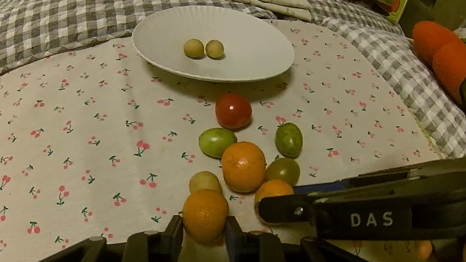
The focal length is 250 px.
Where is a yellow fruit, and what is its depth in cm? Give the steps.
Position in the image: (204, 213)
Endpoints: (196, 242), (211, 189)
Apparent span = √((211 − 196)² + (242 − 189)²) = 55 px
Real span ≈ 3.4 cm
Distance = focal length × real span ÷ apparent span = 250 × 3.4 ÷ 55 = 15.5 cm
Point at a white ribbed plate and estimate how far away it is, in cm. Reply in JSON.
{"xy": [258, 53], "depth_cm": 31.9}
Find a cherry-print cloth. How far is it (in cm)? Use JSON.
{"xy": [72, 147], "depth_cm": 22.1}
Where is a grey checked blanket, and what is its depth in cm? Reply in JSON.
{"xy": [59, 12], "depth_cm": 29.0}
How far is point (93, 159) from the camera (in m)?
0.216
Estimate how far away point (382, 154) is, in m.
0.254
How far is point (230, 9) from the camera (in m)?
0.348
